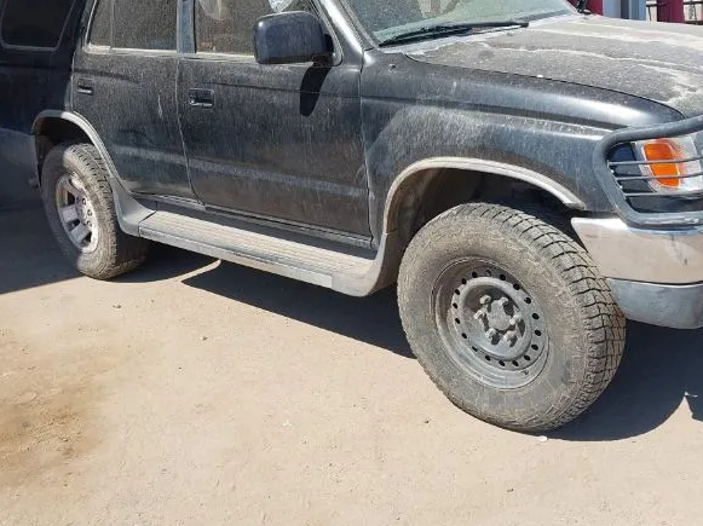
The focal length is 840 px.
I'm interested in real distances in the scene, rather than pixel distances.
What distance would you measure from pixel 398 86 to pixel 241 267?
2.51 meters

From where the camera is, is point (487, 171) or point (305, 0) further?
point (305, 0)

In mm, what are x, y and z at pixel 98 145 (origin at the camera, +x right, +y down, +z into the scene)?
(-1501, -701, 5096)

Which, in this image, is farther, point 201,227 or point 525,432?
point 201,227

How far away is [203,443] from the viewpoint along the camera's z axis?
3602mm

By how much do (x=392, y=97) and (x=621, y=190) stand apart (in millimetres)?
1062

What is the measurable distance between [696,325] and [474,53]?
140cm

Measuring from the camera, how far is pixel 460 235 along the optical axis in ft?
10.6

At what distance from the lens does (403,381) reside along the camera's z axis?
3.91 metres

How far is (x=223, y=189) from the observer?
14.4 feet

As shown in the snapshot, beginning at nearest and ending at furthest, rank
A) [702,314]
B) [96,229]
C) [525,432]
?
[702,314] < [525,432] < [96,229]

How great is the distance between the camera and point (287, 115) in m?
3.85

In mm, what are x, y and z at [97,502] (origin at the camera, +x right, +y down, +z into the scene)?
(-947, 893, 3283)

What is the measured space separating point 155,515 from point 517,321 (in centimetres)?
152

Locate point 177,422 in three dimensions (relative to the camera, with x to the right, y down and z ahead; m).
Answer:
(-0.76, 0.69, 3.78)

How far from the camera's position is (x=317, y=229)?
13.2 ft

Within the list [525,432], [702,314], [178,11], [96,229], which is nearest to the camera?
[702,314]

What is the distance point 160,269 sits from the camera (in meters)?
5.75

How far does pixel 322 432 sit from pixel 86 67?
2.77 metres

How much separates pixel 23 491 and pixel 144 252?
2.34 meters

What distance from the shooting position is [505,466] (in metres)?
3.19

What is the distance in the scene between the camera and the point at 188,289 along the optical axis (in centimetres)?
533

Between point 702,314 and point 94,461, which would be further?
point 94,461
